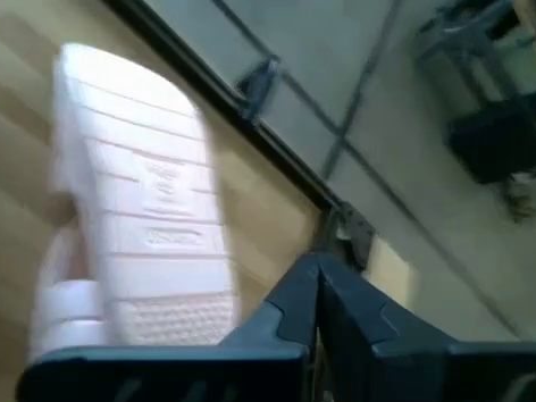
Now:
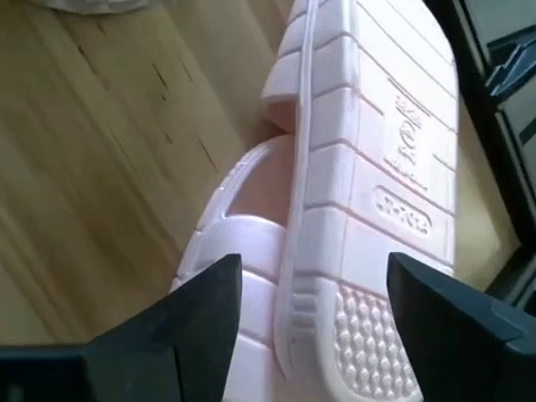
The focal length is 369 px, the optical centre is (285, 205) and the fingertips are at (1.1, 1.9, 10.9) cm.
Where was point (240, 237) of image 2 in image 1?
[64, 300]
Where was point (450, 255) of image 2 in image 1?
[226, 250]
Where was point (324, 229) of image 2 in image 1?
[107, 273]
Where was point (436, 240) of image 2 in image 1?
[208, 244]
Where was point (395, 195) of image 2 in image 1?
[162, 229]
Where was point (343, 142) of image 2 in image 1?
[107, 212]
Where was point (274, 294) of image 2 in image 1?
[103, 327]
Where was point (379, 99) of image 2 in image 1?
[131, 171]
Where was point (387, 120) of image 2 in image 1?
[142, 183]
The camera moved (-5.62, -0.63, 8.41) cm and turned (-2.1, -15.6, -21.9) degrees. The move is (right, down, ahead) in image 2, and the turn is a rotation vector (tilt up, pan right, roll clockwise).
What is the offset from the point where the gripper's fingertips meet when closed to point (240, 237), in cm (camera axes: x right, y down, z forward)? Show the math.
In image 1: (64, 300)
Lens distortion: small
Corrected for the turn = (64, 300) rotated by (2.1, 15.6, 21.9) degrees = (169, 215)
Disparity in x = 169 - 240 = -71 px
Pixels from centre = 169 - 285 = -116 px
Depth = (focal length * move right - pixels from centre * move ahead) / disparity = (369 * (-5.62) - (-116) * 8.41) / (-71) = (-2073.78 - (-975.56)) / (-71) = -1098.22 / (-71) = 15.5 cm
Right of the camera = (x - centre x) * depth / focal length = (240 - 285) * 15.5 / 369 = -1.9 cm
Down from the camera = (y - centre y) * depth / focal length = (237 - 205) * 15.5 / 369 = 1.3 cm
Offset = (right, down, depth) - fingertips = (-1.9, 1.3, 15.5) - (1.1, 1.9, 10.9) = (-3.0, -0.6, 4.6) cm
Is that point where the fingertips would close? no
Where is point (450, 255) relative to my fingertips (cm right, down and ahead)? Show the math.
In image 1: (226, 250)
Lens distortion: small
Corrected for the turn = (226, 250) rotated by (2.1, 15.6, 21.9) degrees = (315, 230)
Disparity in x = 315 - 450 = -135 px
Pixels from centre = 315 - 285 = 30 px
Depth = (focal length * move right - pixels from centre * move ahead) / disparity = (369 * (-5.62) - 30 * 8.41) / (-135) = (-2073.78 - 252.3) / (-135) = -2326.08 / (-135) = 17.2 cm
Right of the camera = (x - centre x) * depth / focal length = (450 - 285) * 17.2 / 369 = 7.7 cm
Down from the camera = (y - centre y) * depth / focal length = (255 - 205) * 17.2 / 369 = 2.3 cm
Offset = (right, down, depth) - fingertips = (7.7, 2.3, 17.2) - (1.1, 1.9, 10.9) = (6.6, 0.4, 6.3) cm
Is that point where the fingertips would close? no
